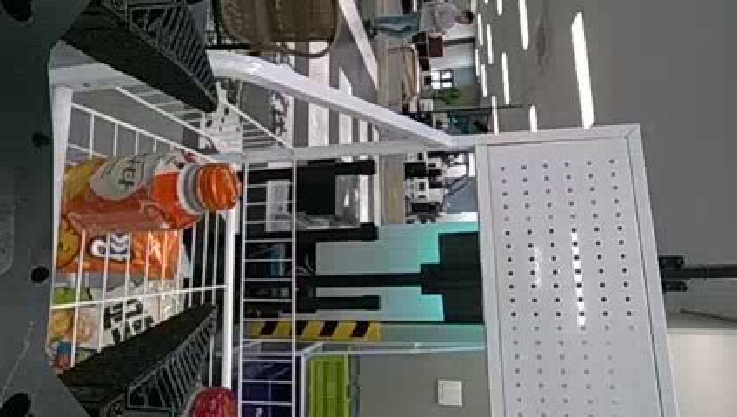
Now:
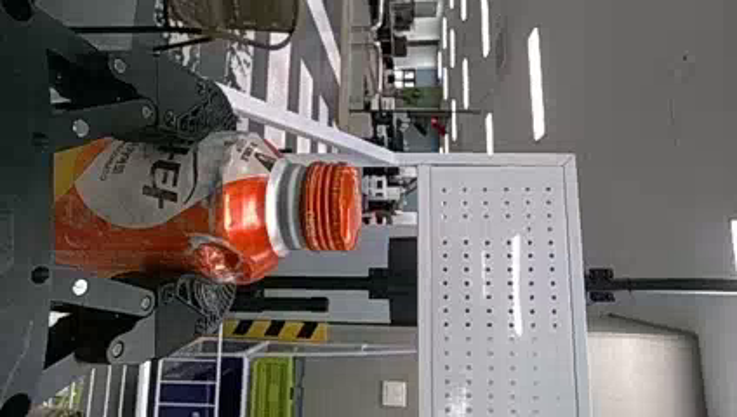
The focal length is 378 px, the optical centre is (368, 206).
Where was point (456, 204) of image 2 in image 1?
[516, 181]
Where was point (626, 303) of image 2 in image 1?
[700, 292]
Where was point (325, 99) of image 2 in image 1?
hidden
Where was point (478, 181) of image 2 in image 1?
[538, 158]
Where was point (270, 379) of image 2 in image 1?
[327, 377]
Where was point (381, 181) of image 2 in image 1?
[423, 183]
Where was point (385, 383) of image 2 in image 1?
[440, 381]
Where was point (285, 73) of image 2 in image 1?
[325, 82]
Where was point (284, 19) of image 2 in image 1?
[323, 28]
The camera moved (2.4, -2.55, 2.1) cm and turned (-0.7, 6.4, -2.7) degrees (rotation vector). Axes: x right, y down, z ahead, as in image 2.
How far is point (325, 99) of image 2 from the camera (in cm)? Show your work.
Same point in image 1: hidden, so can't triangulate
Estimated depth ≈ 557.2 cm
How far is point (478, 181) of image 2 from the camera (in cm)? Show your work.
Same point in image 1: (538, 158)
Lens distortion: small
Without the rotation = (538, 158) rotated by (0.7, -6.4, 2.7) degrees = (492, 162)
Shift in y = 162 − 181 = -19 px
Pixels from centre = 162 − 206 = -44 px
Depth = (focal length × move down − pixels from centre × move ahead) ÷ shift = (378 × (-2.55) − (-44) × 2.1) ÷ (-19) = (-963.9 − (-92.4)) ÷ (-19) = -871.5 ÷ (-19) = 45.9 cm
